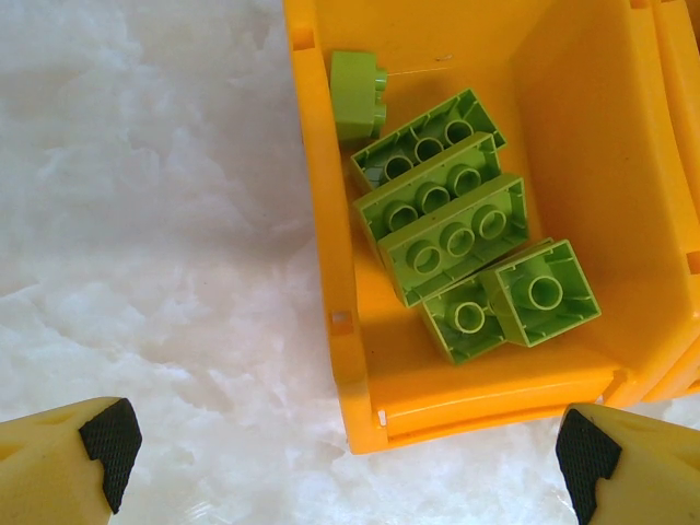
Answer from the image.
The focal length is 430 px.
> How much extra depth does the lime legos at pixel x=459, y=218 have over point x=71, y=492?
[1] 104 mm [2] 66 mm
[1] 104 mm
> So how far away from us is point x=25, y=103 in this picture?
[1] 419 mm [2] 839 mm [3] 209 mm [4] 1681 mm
[3] 209 mm
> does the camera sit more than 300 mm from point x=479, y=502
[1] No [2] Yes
[1] No
